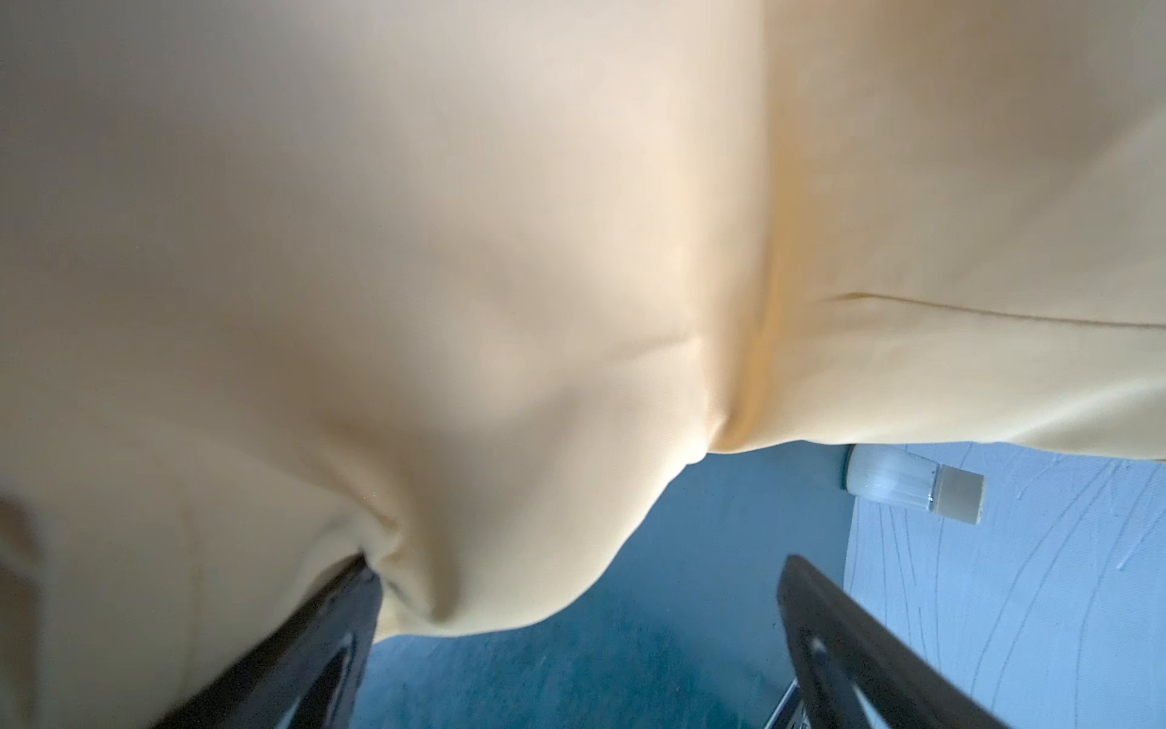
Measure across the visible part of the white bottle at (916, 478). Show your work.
Actual span ≈ 4.9 cm
Edge pixels: (910, 507), (922, 457)
Span in the image = √((922 - 910)² + (507 - 457)²) = 51 px
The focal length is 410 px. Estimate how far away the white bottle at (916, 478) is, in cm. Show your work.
Depth = focal length × actual span / span in the image = 410 × 4.9 / 51 = 39.4 cm
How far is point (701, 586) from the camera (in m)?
0.227
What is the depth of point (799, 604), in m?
0.088
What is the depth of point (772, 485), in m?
0.292
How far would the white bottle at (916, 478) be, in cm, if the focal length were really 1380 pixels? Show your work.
Depth = focal length × actual span / span in the image = 1380 × 4.9 / 51 = 132.6 cm
